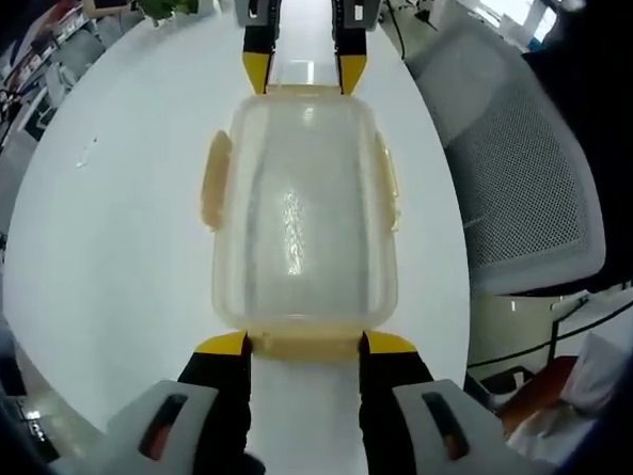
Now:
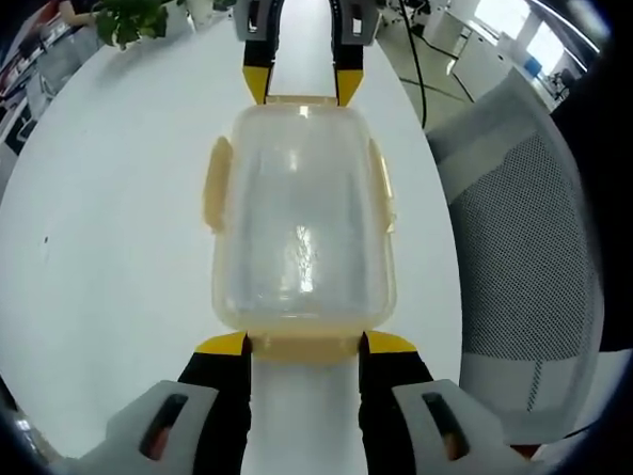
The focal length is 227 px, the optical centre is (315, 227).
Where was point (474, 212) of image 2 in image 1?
[444, 103]
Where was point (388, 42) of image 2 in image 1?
[394, 27]
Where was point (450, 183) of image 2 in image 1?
[425, 89]
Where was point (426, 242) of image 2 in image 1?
[402, 108]
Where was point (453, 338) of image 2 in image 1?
[438, 171]
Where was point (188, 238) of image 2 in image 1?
[230, 103]
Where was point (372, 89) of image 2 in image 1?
hidden
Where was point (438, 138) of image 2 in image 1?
[412, 62]
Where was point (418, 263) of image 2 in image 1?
[397, 116]
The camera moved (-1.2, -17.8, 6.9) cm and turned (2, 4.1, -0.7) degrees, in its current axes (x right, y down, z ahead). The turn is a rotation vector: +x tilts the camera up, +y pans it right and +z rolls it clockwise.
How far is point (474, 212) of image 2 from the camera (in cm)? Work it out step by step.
In image 1: (444, 103)
Lens distortion: too large to triangulate
Estimated depth ≈ 24.8 cm
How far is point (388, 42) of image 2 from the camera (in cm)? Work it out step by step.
In image 1: (394, 27)
Lens distortion: too large to triangulate
Estimated depth ≈ 202.7 cm
